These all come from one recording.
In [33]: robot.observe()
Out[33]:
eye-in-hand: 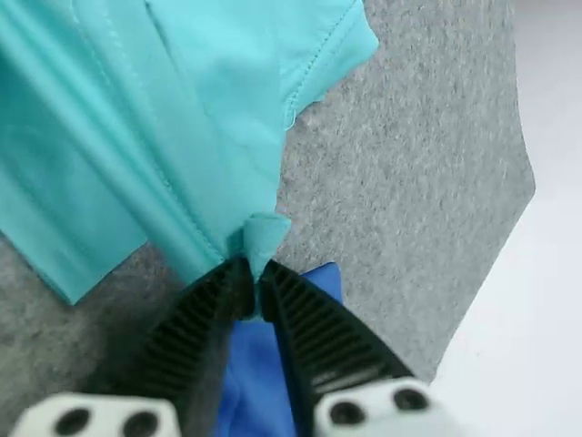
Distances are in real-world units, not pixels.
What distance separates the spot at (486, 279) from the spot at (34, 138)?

0.528 meters

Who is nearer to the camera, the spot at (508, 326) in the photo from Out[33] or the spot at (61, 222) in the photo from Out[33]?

the spot at (61, 222) in the photo from Out[33]

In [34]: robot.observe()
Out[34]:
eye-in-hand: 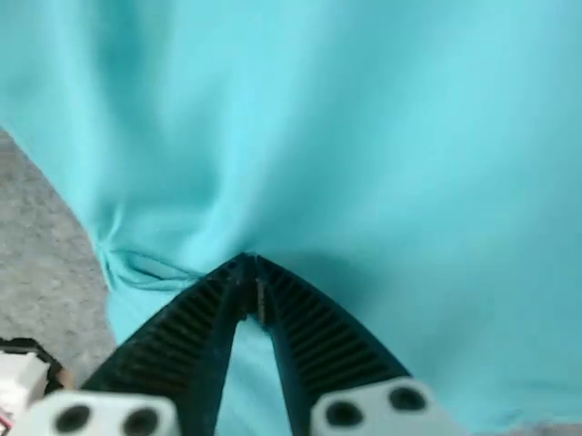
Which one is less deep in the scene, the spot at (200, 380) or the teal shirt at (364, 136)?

the spot at (200, 380)

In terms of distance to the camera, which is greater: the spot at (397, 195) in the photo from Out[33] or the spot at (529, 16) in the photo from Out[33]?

the spot at (529, 16) in the photo from Out[33]

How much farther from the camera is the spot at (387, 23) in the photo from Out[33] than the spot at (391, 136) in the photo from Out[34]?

0.167 meters

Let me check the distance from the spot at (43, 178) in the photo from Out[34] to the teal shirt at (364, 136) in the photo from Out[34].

0.101 meters

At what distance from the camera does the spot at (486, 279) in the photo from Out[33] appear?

0.528 meters

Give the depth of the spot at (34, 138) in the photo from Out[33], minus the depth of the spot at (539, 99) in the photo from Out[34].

0.043 meters

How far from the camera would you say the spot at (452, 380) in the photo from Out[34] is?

0.145 meters

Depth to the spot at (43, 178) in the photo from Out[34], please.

0.132 meters

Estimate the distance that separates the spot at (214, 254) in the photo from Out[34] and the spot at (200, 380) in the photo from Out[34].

0.051 meters

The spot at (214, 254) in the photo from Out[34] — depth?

0.130 meters

